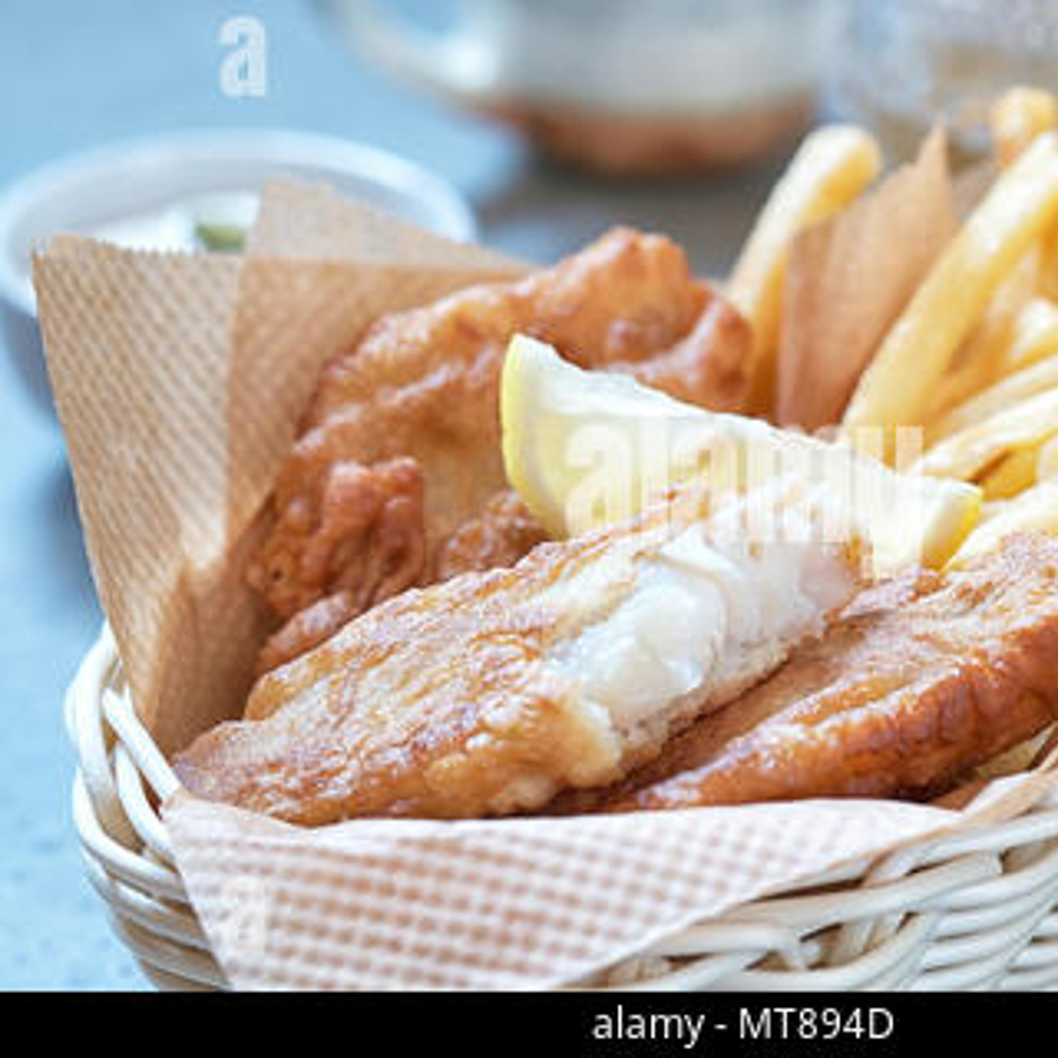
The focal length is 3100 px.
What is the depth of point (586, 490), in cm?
49.6
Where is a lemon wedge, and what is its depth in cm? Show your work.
Pixel: (686, 444)
Endpoints: (504, 418), (973, 524)
Span in pixels = sqrt((973 - 504)^2 + (524 - 418)^2) = 481 px
Actual span ≈ 7.6 cm
Distance = focal length * actual span / span in pixels = 3100 * 7.6 / 481 = 49.0 cm
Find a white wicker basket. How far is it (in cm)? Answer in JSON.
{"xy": [910, 894], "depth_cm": 42.8}
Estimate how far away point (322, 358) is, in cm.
55.5
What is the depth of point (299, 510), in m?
0.529
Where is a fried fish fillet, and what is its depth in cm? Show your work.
Pixel: (530, 672)
Endpoints: (193, 791), (854, 553)
Span in pixels = sqrt((854 - 193)^2 + (791 - 553)^2) = 703 px
Actual span ≈ 10.2 cm
Distance = focal length * actual span / span in pixels = 3100 * 10.2 / 703 = 45.0 cm
